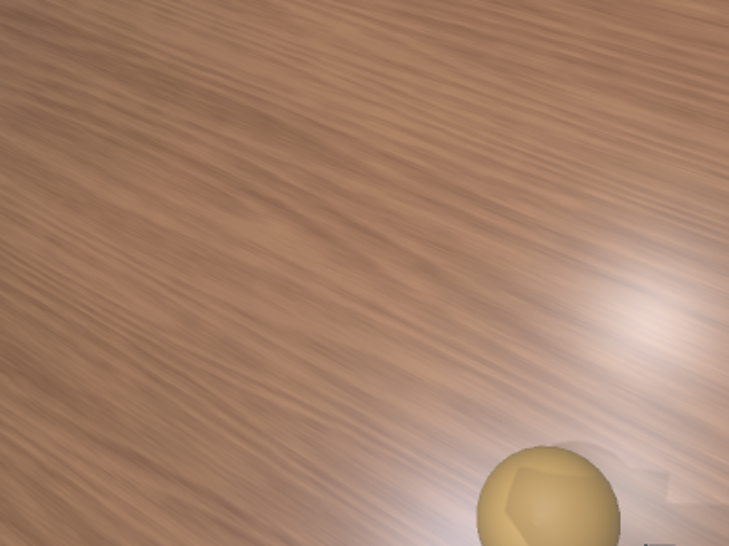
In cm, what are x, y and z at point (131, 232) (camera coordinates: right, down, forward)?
(-15.8, -2.7, 51.1)

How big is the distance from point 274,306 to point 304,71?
163 mm

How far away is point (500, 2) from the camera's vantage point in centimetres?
45.5

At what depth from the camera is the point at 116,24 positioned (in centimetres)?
57.3

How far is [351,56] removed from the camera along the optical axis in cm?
48.5

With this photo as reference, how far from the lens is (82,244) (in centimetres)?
52.4

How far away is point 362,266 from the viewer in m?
0.44

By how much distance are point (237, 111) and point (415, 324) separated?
20.3cm

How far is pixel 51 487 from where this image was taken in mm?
476

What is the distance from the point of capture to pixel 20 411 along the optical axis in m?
0.50

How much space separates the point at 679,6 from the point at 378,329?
0.846 feet

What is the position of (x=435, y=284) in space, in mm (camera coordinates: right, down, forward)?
(42, 7, 417)

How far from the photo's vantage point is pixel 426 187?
0.44m
